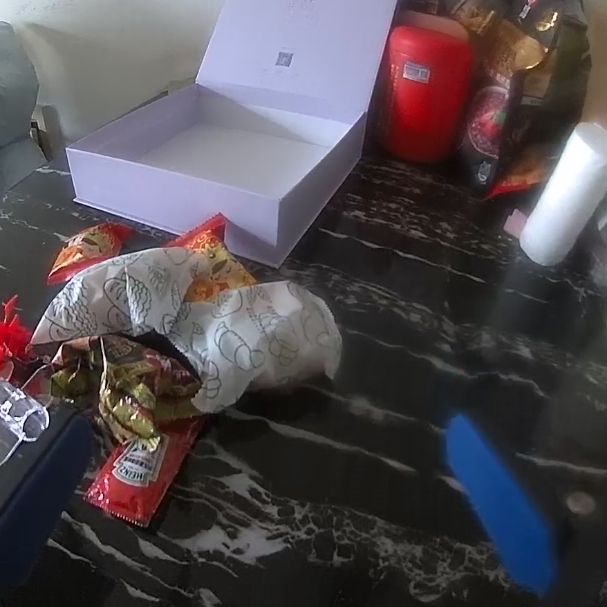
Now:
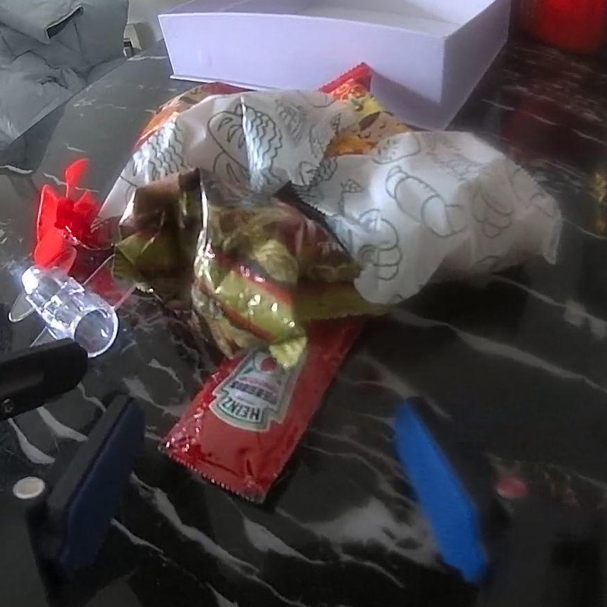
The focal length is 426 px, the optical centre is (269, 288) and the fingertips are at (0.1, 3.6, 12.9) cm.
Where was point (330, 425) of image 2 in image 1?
[186, 482]
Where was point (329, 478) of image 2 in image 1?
[187, 514]
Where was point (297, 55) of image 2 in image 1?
[170, 199]
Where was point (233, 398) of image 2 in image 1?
[126, 467]
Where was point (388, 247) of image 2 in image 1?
[212, 378]
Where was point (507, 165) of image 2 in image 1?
[302, 314]
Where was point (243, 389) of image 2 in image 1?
[131, 461]
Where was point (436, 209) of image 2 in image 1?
[244, 353]
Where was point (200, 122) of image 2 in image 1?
[98, 284]
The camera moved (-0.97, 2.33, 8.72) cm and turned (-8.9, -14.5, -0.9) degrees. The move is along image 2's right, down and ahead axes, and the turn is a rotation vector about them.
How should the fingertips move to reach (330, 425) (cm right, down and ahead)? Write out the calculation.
In image 1: (186, 482)
Lens distortion: too large to triangulate
Estimated depth ≈ 12.8 cm
Right of the camera ≈ 1.9 cm
Down from the camera ≈ 4.3 cm
From the fingertips = (right, down, depth) − fingertips = (1.9, 4.3, 12.8) − (0.1, 3.6, 12.9) = (1.8, 0.7, -0.1) cm
Between the fingers? yes
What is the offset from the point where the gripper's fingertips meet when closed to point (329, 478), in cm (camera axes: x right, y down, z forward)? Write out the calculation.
In image 1: (187, 514)
Lens distortion: too large to triangulate
Estimated depth ≈ 11.7 cm
Right of the camera ≈ 1.8 cm
Down from the camera ≈ 5.6 cm
From the fingertips = (right, down, depth) − fingertips = (1.8, 5.6, 11.7) − (0.1, 3.6, 12.9) = (1.7, 2.0, -1.2) cm
Between the fingers? maybe
